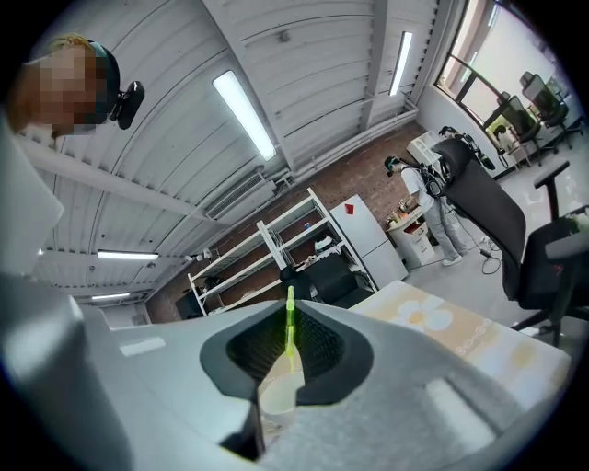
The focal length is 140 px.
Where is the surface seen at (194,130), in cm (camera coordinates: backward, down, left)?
(-117.5, -116.6, 110.9)

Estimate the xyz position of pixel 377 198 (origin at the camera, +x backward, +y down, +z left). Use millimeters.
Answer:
(-2365, -651, -1632)

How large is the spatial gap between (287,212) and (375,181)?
6.092 ft

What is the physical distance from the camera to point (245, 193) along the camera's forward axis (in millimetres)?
2289

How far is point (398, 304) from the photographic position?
12.87 inches

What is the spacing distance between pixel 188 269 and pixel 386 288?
4.25 m

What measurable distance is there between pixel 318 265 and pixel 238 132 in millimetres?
1999

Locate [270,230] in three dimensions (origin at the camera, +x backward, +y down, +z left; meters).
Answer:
(-2.335, -0.033, 0.372)

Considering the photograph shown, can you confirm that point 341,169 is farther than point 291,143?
Yes

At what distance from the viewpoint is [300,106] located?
155.3 cm

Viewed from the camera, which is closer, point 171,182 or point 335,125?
point 171,182

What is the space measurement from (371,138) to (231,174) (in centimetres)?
293.9

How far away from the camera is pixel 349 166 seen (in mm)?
2577

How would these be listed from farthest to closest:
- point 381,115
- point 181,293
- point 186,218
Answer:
point 181,293 → point 381,115 → point 186,218

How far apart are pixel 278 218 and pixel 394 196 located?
2.25 metres

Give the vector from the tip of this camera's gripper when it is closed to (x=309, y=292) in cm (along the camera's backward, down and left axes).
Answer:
(-135.6, 62.1, -20.2)

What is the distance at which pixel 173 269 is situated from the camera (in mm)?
3276

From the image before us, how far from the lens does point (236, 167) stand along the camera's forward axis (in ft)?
6.73

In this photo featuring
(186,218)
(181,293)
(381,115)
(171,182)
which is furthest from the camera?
(181,293)

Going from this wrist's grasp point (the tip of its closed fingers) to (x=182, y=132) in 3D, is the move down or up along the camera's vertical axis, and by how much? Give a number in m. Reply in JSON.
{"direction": "up", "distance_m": 1.170}

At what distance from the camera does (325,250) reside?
1.93m

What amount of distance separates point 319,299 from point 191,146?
7.523ft

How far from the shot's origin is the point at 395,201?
7.472 ft

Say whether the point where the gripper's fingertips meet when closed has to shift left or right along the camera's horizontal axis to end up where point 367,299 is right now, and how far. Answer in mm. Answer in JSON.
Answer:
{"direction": "right", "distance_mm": 313}

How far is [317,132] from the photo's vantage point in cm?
216.0

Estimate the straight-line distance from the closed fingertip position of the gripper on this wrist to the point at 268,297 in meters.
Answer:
2.75
